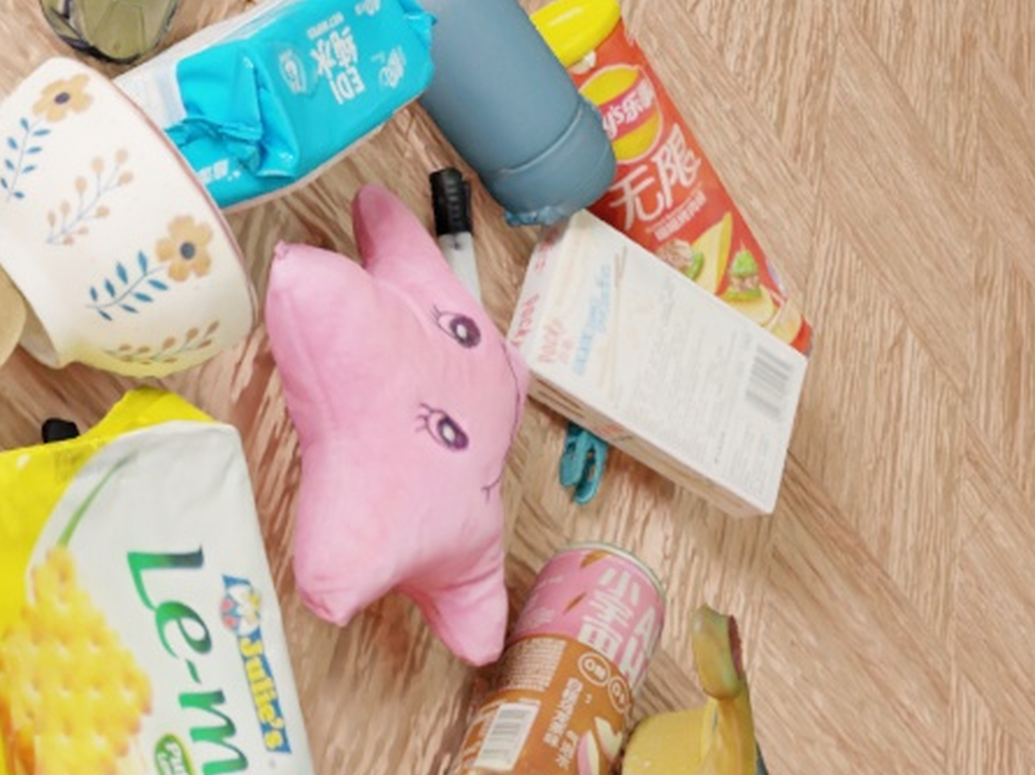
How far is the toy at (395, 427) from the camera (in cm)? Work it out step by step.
Opposite edges: (389, 189), (441, 641)
Actual span ≈ 17.5 cm
Apparent span = √((441 - 389)² + (641 - 189)²) = 455 px
Focal length ≈ 2130 px
Depth = focal length · actual span / apparent span = 2130 · 17.5 / 455 = 81.9 cm
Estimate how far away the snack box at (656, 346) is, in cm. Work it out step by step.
Opposite edges: (523, 280), (789, 451)
Actual span ≈ 14.8 cm
Apparent span = √((789 - 523)² + (451 - 280)²) = 316 px
Depth = focal length · actual span / apparent span = 2130 · 14.8 / 316 = 99.8 cm
